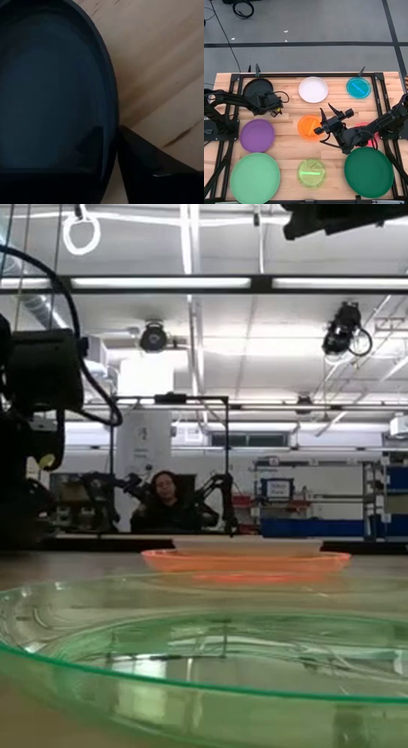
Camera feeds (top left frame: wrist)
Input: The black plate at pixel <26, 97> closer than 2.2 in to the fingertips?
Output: No
